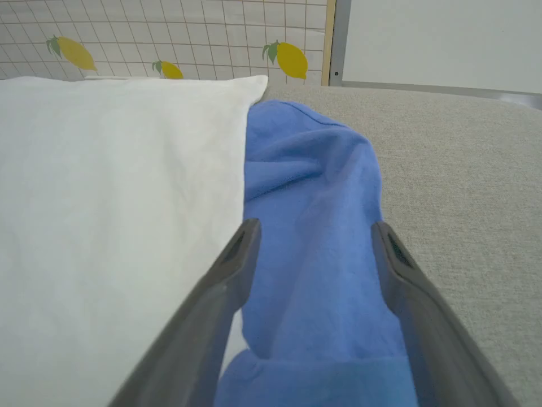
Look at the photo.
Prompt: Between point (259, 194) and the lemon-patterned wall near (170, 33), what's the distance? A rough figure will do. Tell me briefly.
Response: The Euclidean distance from point (259, 194) to the lemon-patterned wall near (170, 33) measures 76 centimetres.

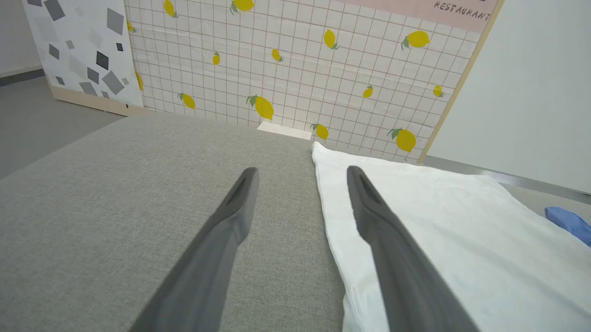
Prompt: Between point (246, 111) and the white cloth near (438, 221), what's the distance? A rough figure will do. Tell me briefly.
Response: The Euclidean distance from point (246, 111) to the white cloth near (438, 221) measures 86 centimetres.

